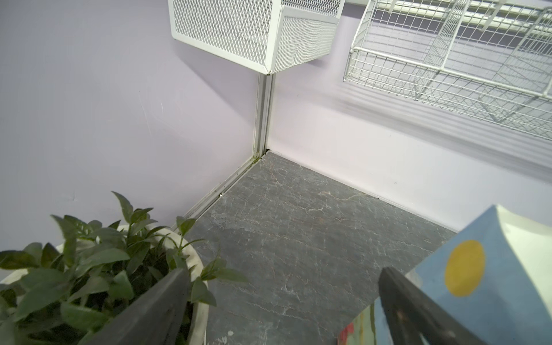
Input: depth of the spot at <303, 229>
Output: 16.2 in
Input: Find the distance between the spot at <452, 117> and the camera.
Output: 16.0 in
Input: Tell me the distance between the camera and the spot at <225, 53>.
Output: 8.7 in
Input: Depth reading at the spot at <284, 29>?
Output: 7.9 in
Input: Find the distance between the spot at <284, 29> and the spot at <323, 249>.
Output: 13.6 in
